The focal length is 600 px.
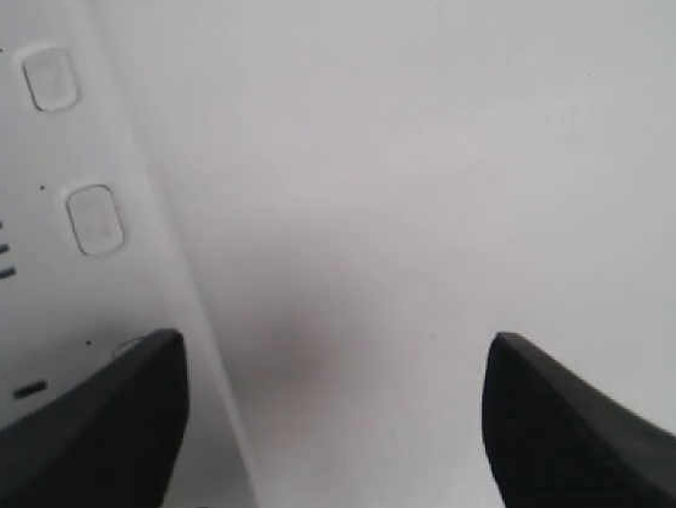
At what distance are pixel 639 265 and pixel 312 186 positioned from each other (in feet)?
0.353

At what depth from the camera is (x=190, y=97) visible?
0.628 feet

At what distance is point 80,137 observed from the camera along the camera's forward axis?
15.7 centimetres

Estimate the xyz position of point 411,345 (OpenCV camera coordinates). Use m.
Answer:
(0.022, 0.027, 0.181)

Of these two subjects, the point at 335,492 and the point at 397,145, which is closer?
the point at 335,492

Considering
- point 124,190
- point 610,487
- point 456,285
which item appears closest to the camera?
point 610,487

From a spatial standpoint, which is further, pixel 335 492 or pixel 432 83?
pixel 432 83

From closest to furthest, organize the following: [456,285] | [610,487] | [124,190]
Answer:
[610,487] < [124,190] < [456,285]

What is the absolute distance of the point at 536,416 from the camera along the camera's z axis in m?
0.090

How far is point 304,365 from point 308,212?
47mm

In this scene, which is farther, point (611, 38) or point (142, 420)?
point (611, 38)

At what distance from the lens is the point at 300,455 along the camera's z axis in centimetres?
17.1

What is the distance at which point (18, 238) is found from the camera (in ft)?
0.487

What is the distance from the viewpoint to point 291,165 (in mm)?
190

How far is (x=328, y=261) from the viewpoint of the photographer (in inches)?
7.25

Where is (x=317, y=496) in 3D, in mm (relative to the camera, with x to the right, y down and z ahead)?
(-6, 67, 169)

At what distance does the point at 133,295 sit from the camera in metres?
0.149

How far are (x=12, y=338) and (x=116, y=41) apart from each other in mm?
101

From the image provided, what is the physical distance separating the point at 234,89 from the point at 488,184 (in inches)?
3.46

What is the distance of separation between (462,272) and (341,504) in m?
0.076

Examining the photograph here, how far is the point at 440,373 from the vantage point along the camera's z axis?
181 millimetres

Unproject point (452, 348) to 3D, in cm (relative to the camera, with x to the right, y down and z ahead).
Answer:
(3.4, 2.8, 18.3)

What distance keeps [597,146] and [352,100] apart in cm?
8.3
